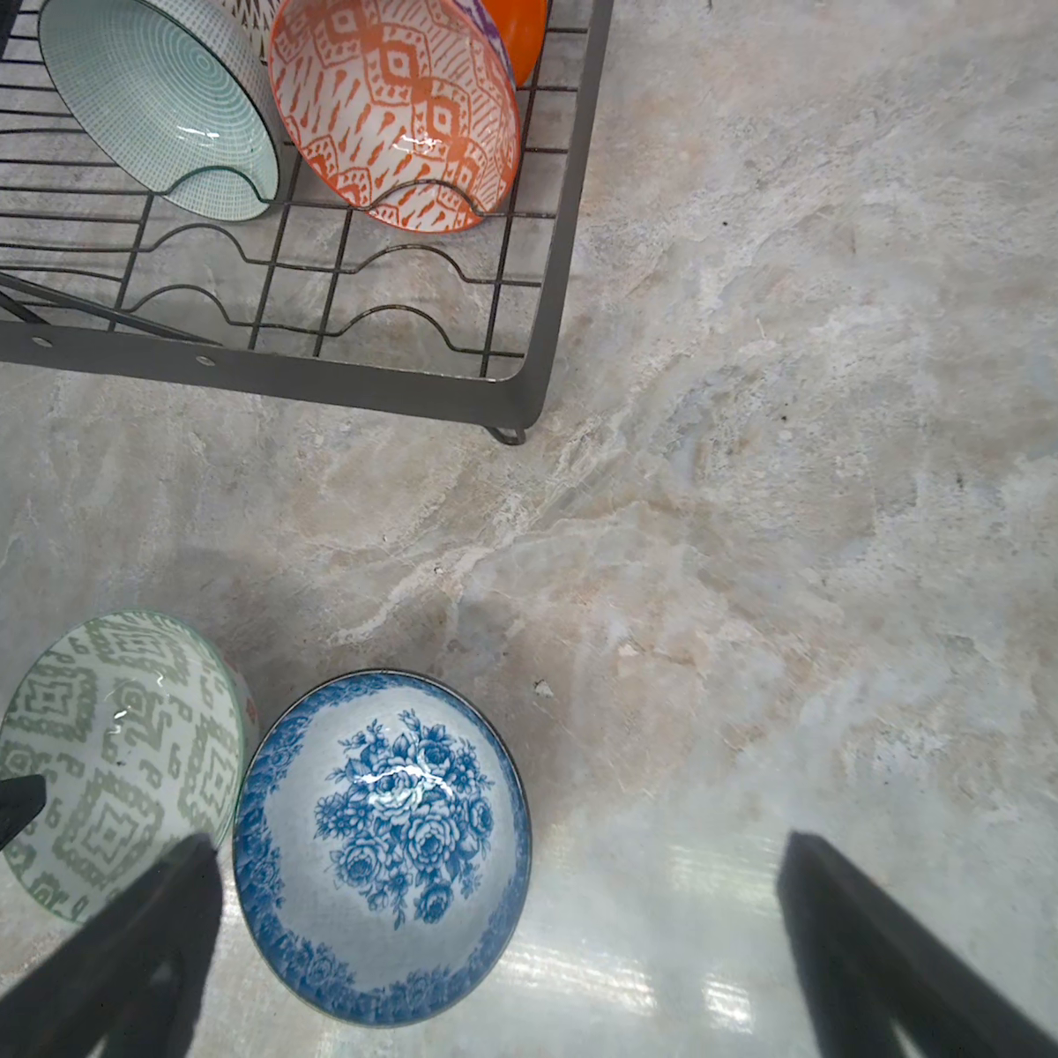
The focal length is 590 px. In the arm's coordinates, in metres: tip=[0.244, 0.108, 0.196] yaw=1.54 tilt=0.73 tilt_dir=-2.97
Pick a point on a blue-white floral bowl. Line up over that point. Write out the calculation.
Blue-white floral bowl: pixel (384, 809)
Going straight down, the gripper lands at: (564, 747)
Offset right in the picture ≈ -0.081 m
Offset up in the picture ≈ -0.026 m
Picture right, in the arm's axes = (cos(yaw), sin(yaw)) = (cos(1.54), sin(1.54)) = (0.031, 1.000)
Picture up, in the arm's axes = (-sin(yaw), cos(yaw)) = (-1.000, 0.031)
Move = offset right · picture right + offset up · picture up = -0.081 · (0.031, 1.000) + (-0.026) · (-1.000, 0.031) = (0.023, -0.082) m
Goal = tip + move = (0.244, 0.108) + (0.023, -0.082) = (0.267, 0.026) m
Length of the move = √(0.023² + (-0.082)²) = 0.085 m
Lined up to begin with (within 0.02 m)? 0.085 ≥ 0.02, so no
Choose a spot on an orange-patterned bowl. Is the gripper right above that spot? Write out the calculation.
Orange-patterned bowl: pixel (391, 78)
Going straight down, the gripper lands at: (564, 747)
Offset right in the picture ≈ -0.075 m
Offset up in the picture ≈ 0.307 m
Picture right, in the arm's axes = (cos(yaw), sin(yaw)) = (cos(1.54), sin(1.54)) = (0.031, 1.000)
Picture up, in the arm's axes = (-sin(yaw), cos(yaw)) = (-1.000, 0.031)
Move = offset right · picture right + offset up · picture up = -0.075 · (0.031, 1.000) + 0.307 · (-1.000, 0.031) = (-0.309, -0.065) m
Goal = tip + move = (0.244, 0.108) + (-0.309, -0.065) = (-0.065, 0.043) m
Length of the move = √((-0.309)² + (-0.065)²) = 0.316 m
Lined up (within 0.02 m)? 0.316 ≥ 0.02, so no
